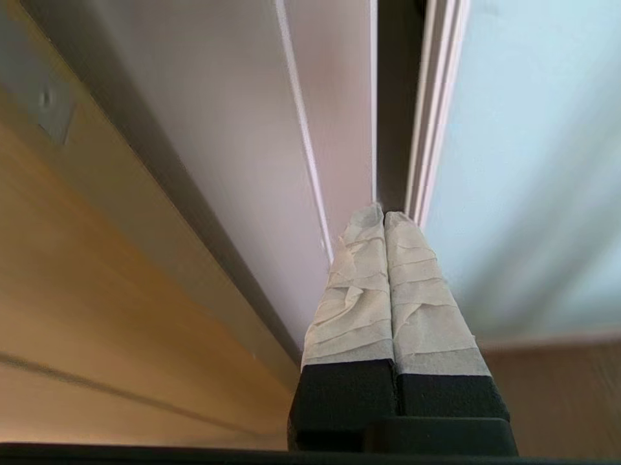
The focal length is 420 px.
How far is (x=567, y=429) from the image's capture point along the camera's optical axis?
918 mm

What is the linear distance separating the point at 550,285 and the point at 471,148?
0.441m

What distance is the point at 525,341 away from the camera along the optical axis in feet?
3.211

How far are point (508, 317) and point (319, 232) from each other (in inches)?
22.77

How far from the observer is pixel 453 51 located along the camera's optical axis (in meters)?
0.313

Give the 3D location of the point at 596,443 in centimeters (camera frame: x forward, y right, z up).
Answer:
(89.8, 64.7, -47.8)

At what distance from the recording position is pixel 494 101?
0.357 meters

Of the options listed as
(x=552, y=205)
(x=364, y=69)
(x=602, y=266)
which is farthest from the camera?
(x=602, y=266)

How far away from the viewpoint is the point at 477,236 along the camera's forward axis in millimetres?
553

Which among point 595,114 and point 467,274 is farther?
point 467,274

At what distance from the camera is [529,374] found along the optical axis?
0.989m

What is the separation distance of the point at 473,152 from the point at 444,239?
0.564 feet

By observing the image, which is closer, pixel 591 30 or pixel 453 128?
pixel 591 30

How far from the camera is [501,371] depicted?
0.999 metres

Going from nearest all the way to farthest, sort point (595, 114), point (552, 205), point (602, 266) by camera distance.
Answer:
point (595, 114) → point (552, 205) → point (602, 266)

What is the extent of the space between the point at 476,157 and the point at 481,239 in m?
0.178

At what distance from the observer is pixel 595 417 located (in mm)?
923

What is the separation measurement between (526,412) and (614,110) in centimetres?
82.4

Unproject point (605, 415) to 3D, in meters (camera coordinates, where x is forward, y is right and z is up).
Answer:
(0.924, 0.688, -0.428)

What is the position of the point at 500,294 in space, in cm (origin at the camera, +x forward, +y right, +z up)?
(73.6, 34.4, -11.3)

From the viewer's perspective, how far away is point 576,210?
50.5cm

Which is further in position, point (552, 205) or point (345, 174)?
point (552, 205)

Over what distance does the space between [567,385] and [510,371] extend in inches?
5.29
